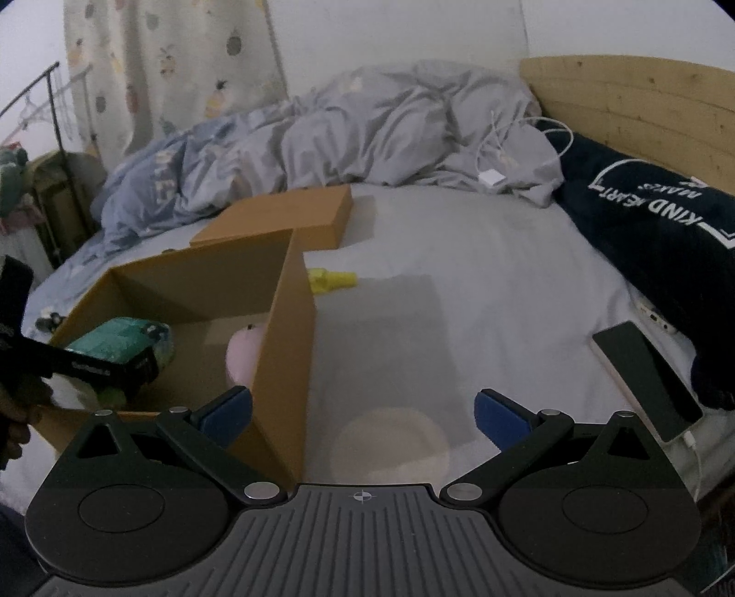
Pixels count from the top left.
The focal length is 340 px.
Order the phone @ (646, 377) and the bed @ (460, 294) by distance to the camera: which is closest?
the phone
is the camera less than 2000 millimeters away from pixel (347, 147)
Yes
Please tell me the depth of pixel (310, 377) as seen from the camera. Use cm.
34.9 centimeters, roughly.
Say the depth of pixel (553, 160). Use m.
Approximately 0.690 meters.
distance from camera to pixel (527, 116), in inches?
Pixel (527, 116) sits about 32.4 inches away.
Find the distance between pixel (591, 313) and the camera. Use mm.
Depth: 355 millimeters.
